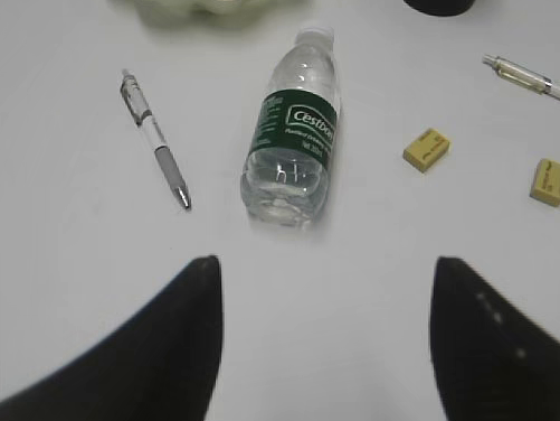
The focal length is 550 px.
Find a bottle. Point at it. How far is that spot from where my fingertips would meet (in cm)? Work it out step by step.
Where the fingertips would meet: at (325, 310), depth ≈ 12.0 cm
Bottle: at (286, 168), depth ≈ 35.5 cm
Ahead = object depth - fingertip depth = 35.5 - 12.0 = 23.5 cm
Right of the fingertips ≈ -2.0 cm
Down from the fingertips ≈ -2.2 cm
Total distance = √(ahead² + right² + down²) = √(23.5² + (-2.0)² + (-2.2)²) = 23.7 cm
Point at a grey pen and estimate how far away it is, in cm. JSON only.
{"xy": [130, 90], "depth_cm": 45.1}
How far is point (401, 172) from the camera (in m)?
0.418
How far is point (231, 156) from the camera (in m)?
0.420
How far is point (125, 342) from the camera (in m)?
0.083
